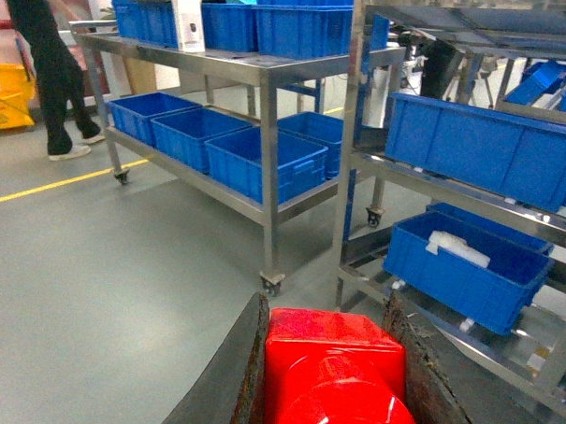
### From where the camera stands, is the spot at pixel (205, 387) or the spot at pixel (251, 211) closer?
the spot at pixel (205, 387)

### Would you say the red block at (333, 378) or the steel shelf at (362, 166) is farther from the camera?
the steel shelf

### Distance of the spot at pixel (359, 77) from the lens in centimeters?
98.7 cm

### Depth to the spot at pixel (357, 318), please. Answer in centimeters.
9.4 cm

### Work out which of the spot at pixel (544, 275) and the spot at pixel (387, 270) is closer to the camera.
the spot at pixel (544, 275)

